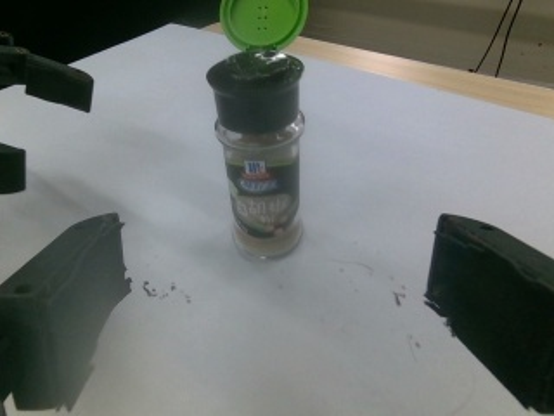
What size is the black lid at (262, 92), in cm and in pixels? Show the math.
True span ≈ 3.4 cm
Edge pixels: (215, 92), (296, 92)
Apparent span = 296 − 215 = 81 px
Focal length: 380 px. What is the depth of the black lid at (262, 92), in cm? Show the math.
Distance from the camera = focal length × true span ÷ apparent span = 380 × 3.4 ÷ 81 = 16.0 cm
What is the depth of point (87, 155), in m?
0.312
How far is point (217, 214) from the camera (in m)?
0.247
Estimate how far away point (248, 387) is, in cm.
16.3
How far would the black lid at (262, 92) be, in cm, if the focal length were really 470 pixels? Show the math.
Distance from the camera = focal length × true span ÷ apparent span = 470 × 3.4 ÷ 81 = 19.7 cm
